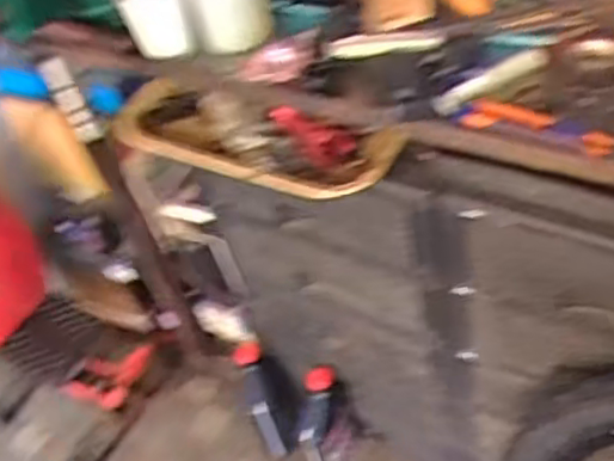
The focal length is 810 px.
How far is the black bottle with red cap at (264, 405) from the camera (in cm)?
145.4
